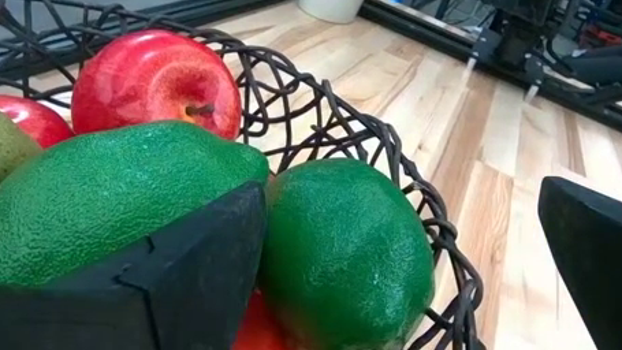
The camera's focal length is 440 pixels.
Determine if the end effector, advanced 40 mm along its pointing direction, would still be short of the red apple seen at (156,78). Answer yes or no. Yes.
How much should the hand move in the plane normal to the approach direction to point right at the small red fruit seen at (263,342)? 40 mm to the left and 53 mm down in the gripper's own frame.
What lateral offset do the fingertips have to make up to be aligned with the red apple seen at (156,78)? Maybe 106 mm to the left.
How far ahead, along the approach direction, is the small red fruit seen at (263,342) from the gripper fingers? The small red fruit seen at (263,342): 6 mm.
